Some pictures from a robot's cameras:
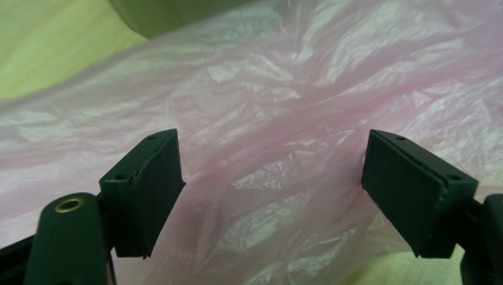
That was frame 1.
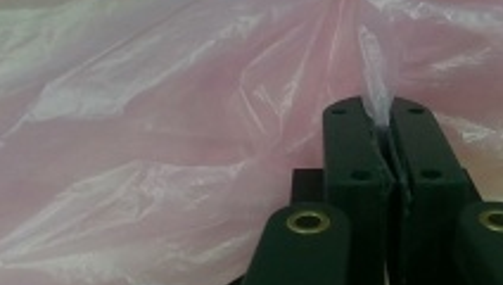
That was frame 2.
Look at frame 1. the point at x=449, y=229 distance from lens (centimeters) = 6.9
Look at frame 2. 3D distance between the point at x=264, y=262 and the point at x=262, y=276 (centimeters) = 0.3
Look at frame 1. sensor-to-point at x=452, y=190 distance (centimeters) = 6.5
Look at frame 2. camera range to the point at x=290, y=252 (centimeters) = 7.0
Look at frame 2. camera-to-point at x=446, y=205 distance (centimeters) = 7.9
